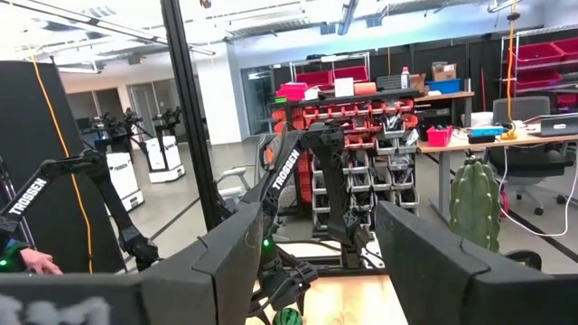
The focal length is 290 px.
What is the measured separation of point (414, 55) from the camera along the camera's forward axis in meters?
4.97

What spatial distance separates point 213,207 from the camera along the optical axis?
0.77 meters

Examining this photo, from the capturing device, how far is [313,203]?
8.272 ft

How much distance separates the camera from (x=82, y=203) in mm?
2306

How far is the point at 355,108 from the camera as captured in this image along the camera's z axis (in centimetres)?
236.5

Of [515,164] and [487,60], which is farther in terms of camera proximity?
[487,60]

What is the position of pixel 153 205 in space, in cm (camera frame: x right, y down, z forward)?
(-204.8, 61.6, 433.9)

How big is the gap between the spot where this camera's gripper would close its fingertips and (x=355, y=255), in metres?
0.71

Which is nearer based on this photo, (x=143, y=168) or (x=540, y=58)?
(x=540, y=58)

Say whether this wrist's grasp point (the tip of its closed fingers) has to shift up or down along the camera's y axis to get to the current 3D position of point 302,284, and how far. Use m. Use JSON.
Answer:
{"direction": "down", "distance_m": 0.229}

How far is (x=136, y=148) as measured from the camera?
221.81 inches

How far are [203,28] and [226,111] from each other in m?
1.56

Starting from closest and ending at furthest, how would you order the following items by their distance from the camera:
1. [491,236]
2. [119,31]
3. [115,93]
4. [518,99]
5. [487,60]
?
[491,236] → [518,99] → [119,31] → [487,60] → [115,93]

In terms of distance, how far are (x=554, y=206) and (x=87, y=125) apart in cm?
615.3

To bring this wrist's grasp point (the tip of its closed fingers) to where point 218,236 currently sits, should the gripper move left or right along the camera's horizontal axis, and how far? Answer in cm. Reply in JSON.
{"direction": "left", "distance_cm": 2.9}

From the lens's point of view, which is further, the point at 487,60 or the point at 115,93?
the point at 115,93

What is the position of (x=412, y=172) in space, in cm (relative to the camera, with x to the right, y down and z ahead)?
(97.6, 6.9, 232.3)

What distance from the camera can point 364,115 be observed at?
92.04 inches

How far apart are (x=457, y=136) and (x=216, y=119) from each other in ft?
14.03

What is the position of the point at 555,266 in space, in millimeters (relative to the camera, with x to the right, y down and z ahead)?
(1765, 682, 1911)

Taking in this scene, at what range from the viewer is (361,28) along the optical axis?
520.3cm

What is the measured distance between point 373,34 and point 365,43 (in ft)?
0.68

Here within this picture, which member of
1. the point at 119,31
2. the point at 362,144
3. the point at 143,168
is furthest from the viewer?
the point at 143,168

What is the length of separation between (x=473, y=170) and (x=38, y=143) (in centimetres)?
263.8

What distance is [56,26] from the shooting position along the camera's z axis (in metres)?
4.17

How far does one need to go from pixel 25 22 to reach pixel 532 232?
619.1 cm

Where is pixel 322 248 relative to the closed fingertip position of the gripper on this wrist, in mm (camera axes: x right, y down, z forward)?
(91, 245, 799)
